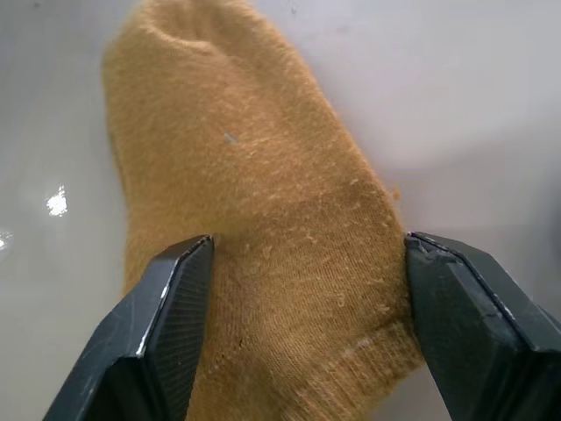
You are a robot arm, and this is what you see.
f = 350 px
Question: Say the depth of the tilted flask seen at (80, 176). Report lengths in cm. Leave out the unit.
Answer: No tilted flask in this image.

Question: How far does the point at (142, 29) lie from the point of view of this shot, in cm? Leave out the unit.
Answer: 11.6

Question: Do you have the sock in sight?
Answer: Yes.

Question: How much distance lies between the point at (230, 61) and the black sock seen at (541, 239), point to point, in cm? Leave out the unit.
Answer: Not in view.

Question: Which is closer to where the photo was taken from, the point at (252, 227) or the point at (368, 12)?
Answer: point at (252, 227)

